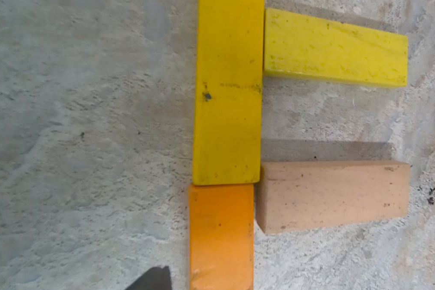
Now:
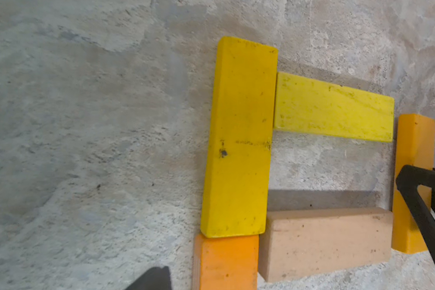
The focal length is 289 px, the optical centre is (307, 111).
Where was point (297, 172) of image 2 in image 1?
[298, 121]
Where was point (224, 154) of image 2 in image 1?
[207, 97]
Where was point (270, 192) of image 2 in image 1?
[266, 142]
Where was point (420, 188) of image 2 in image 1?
moved
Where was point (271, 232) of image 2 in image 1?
[266, 181]
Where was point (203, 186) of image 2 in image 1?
[193, 135]
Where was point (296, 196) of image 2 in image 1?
[299, 147]
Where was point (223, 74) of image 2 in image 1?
[202, 11]
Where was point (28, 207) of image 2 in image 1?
[13, 153]
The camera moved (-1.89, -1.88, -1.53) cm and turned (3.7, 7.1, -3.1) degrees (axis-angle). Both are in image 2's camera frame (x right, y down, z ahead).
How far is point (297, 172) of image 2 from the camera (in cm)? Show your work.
In image 1: (298, 121)
Lens distortion: small
Without the rotation = (298, 121) rotated by (-3.7, -7.1, 3.1) degrees = (261, 139)
Parallax in x = 261 − 297 = -36 px
Pixels from centre = 261 − 307 = -46 px
Depth = (focal length × move right − pixels from centre × move ahead) / parallax = (289 × (-1.89) − (-46) × (-1.53)) / (-36) = (-546.21 − 70.38) / (-36) = -616.59 / (-36) = 17.1 cm
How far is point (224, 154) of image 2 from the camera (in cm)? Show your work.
In image 1: (207, 97)
Lens distortion: small
Without the rotation = (207, 97) rotated by (-3.7, -7.1, 3.1) degrees = (166, 109)
Parallax in x = 166 − 224 = -58 px
Pixels from centre = 166 − 307 = -141 px
Depth = (focal length × move right − pixels from centre × move ahead) / parallax = (289 × (-1.89) − (-141) × (-1.53)) / (-58) = (-546.21 − 215.73) / (-58) = -761.94 / (-58) = 13.1 cm
